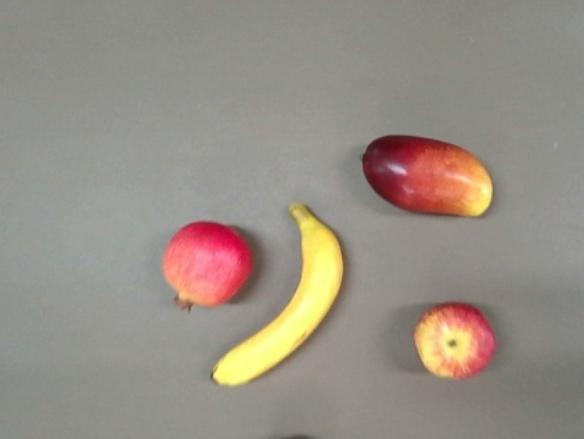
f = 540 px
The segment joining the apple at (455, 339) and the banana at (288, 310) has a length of 0.158 metres.
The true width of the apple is 0.072 metres.
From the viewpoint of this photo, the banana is 0.507 metres away.
